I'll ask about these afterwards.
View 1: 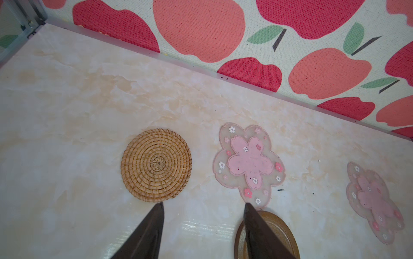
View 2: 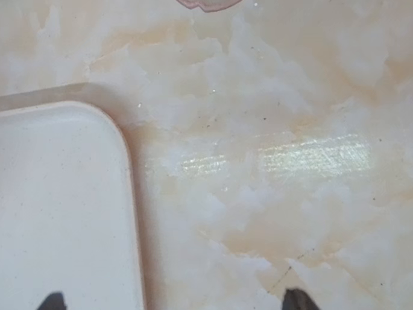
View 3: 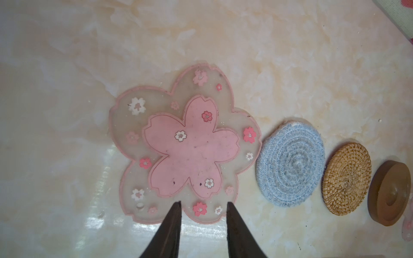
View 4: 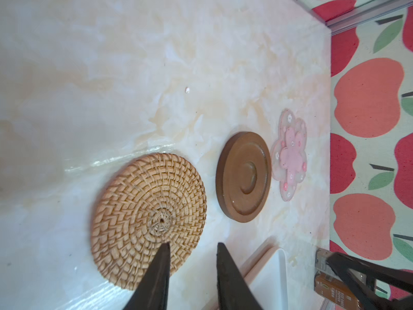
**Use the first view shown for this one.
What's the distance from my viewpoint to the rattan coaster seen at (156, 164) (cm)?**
22.9 cm

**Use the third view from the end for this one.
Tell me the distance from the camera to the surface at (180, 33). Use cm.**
22.1 cm

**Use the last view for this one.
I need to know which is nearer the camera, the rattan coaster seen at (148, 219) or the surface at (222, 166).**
The rattan coaster seen at (148, 219)

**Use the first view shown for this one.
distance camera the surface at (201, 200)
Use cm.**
23.0 cm

